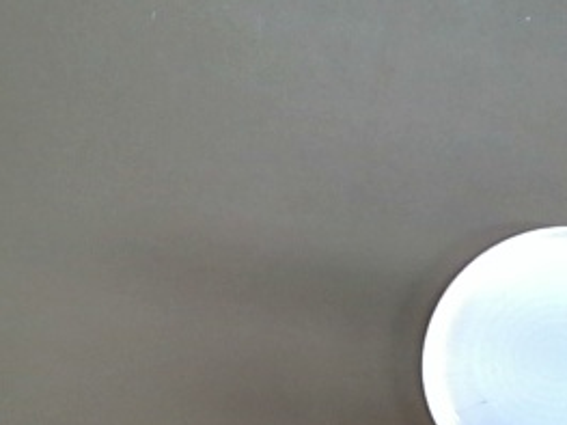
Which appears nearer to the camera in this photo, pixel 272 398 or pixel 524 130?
pixel 524 130

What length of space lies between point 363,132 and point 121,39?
0.558 ft

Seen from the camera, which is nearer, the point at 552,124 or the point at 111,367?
the point at 552,124

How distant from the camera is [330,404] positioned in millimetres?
579

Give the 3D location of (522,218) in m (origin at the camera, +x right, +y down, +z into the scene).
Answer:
(0.160, 0.004, 0.552)

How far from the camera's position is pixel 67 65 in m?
0.58

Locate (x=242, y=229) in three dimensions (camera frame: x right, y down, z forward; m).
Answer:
(-0.027, 0.013, 0.576)

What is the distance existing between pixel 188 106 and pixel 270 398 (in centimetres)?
20.7

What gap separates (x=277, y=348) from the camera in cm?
58.0

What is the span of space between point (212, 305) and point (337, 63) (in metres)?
0.18

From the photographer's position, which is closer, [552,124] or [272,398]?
[552,124]

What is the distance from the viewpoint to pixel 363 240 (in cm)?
56.6

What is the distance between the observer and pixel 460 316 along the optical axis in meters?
0.55

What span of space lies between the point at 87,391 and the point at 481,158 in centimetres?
32.1

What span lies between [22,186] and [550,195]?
358 millimetres

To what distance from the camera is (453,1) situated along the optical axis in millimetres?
546

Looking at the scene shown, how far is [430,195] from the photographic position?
558 millimetres

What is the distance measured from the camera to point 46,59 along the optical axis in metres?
0.58

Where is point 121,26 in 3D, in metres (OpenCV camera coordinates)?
(-0.105, -0.120, 0.573)

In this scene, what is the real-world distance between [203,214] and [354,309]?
4.79 inches

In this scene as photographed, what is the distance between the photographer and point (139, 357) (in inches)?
23.35
